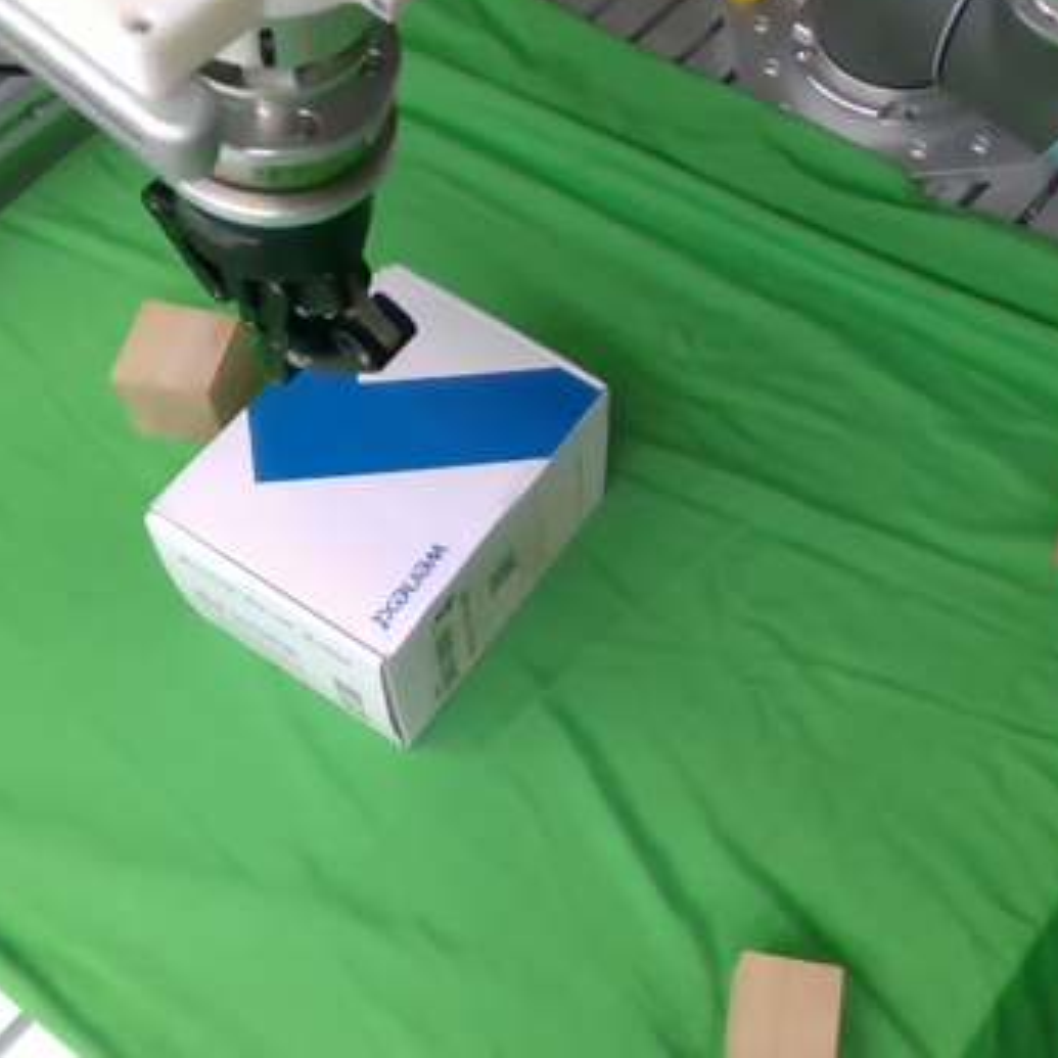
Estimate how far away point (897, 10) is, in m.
0.93
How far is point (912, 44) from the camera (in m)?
0.94
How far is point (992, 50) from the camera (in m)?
0.90
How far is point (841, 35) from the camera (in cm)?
97.8
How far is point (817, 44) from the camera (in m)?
1.02
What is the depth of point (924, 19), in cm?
91.7
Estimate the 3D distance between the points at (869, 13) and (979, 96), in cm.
9.5
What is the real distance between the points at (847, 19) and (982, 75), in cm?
11.0
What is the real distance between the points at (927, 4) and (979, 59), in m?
0.05
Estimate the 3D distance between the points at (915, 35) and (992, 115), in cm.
7.3
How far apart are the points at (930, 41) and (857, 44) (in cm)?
6.5
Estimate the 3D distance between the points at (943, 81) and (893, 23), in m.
0.05
